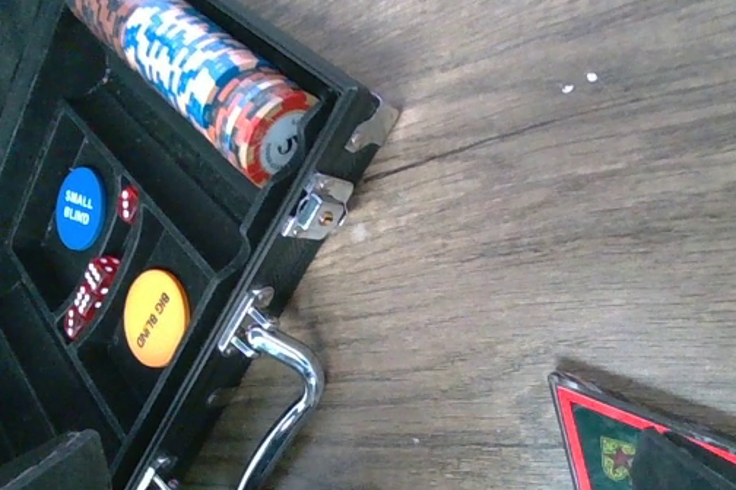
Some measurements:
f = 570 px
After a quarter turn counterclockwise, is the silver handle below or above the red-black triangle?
below
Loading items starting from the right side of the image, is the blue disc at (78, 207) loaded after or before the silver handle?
after
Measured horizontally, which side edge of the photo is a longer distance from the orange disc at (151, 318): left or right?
right
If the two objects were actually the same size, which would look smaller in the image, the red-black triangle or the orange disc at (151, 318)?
the orange disc
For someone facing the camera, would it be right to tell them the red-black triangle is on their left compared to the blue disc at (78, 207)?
yes
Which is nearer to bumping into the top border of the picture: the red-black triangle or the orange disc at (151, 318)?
the orange disc
